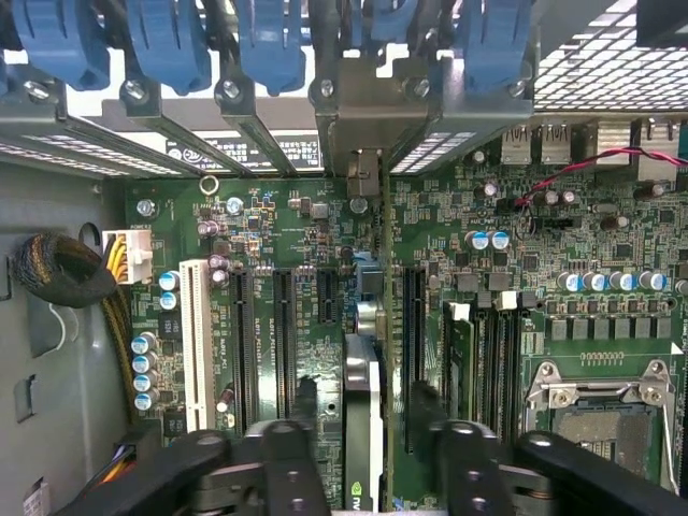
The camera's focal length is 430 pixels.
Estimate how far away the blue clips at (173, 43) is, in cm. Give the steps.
True span ≈ 1.3 cm
Opposite edges: (135, 52), (204, 36)
Span in pixels = √((204 − 135)² + (52 − 36)²) = 71 px
Distance from the camera = focal length × true span / span in pixels = 430 × 1.3 / 71 = 7.9 cm
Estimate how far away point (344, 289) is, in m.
0.203
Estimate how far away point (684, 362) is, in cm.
21.0
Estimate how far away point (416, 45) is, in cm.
8.8
